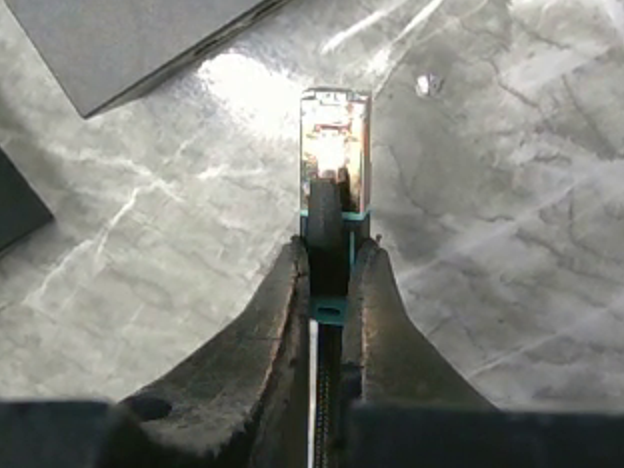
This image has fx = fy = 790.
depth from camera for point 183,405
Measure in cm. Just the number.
7.8
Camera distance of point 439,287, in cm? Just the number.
18.1
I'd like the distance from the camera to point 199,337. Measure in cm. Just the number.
19.9
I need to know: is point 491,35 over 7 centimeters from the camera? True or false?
True
